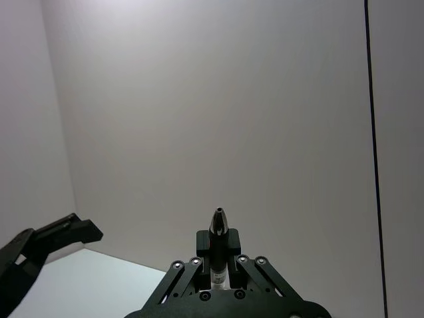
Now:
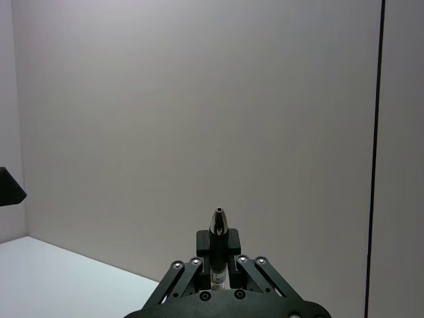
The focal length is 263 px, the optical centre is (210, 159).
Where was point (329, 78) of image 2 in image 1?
[327, 91]
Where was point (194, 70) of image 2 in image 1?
[208, 94]
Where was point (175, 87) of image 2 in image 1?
[193, 110]
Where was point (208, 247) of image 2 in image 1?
on the gripper
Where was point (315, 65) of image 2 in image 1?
[313, 80]
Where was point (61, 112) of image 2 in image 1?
[99, 141]
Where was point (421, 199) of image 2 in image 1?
[422, 192]
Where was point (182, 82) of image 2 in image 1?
[199, 105]
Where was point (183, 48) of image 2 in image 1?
[196, 76]
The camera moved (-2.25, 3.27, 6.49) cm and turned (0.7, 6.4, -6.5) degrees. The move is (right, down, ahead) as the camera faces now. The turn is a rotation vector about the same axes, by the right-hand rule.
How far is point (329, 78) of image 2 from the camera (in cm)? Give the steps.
Same point in image 1: (327, 91)
Lens distortion: small
With the camera's turn undone = (327, 91) rotated by (-0.7, -6.4, 6.5) degrees = (299, 109)
Shift in y = 109 - 78 = 31 px
Pixels from centre = 109 - 159 = -50 px
Depth = (focal length * move down - pixels from centre * move ahead) / shift = (263 * 3.27 - (-50) * 6.49) / 31 = (860.01 - (-324.5)) / 31 = 1184.51 / 31 = 38.2 cm
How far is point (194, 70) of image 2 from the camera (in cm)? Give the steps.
Same point in image 1: (208, 94)
Lens distortion: small
With the camera's turn undone = (208, 94) rotated by (-0.7, -6.4, 6.5) degrees = (186, 96)
Shift in y = 96 - 70 = 26 px
Pixels from centre = 96 - 159 = -63 px
Depth = (focal length * move down - pixels from centre * move ahead) / shift = (263 * 3.27 - (-63) * 6.49) / 26 = (860.01 - (-408.87)) / 26 = 1268.88 / 26 = 48.8 cm
